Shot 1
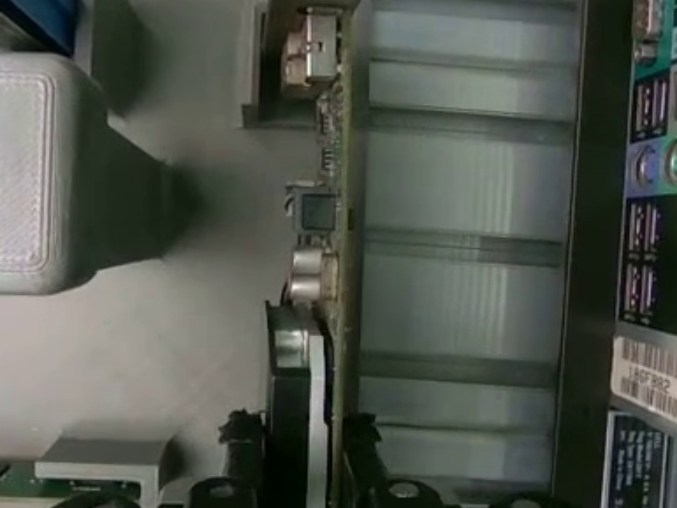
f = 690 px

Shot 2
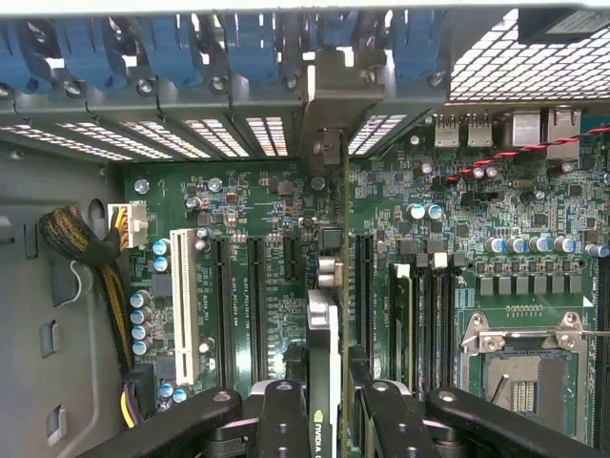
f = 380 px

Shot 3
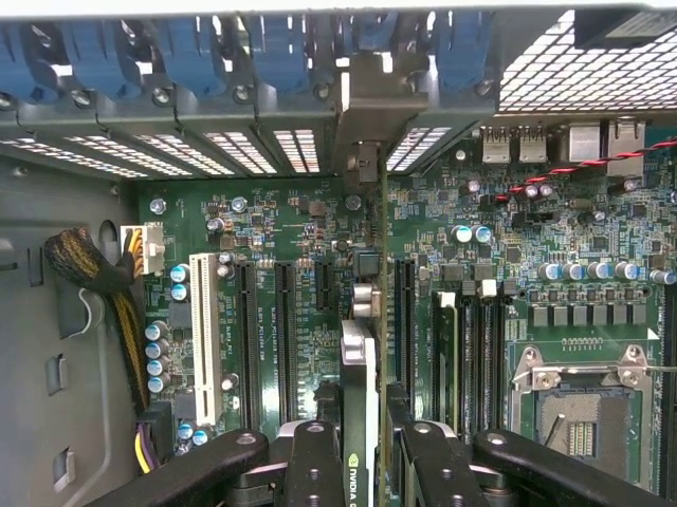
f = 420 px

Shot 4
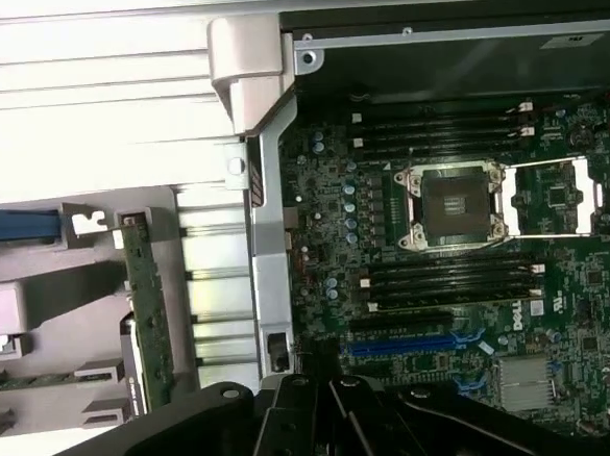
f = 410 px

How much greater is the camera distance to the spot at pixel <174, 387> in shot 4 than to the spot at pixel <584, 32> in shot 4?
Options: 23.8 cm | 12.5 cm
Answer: 12.5 cm
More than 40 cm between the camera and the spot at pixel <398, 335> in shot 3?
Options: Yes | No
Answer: No
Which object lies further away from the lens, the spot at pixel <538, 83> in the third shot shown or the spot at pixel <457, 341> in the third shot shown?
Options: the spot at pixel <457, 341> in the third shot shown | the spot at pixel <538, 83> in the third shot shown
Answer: the spot at pixel <457, 341> in the third shot shown
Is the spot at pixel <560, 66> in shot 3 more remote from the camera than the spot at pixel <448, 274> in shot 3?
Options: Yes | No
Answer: No
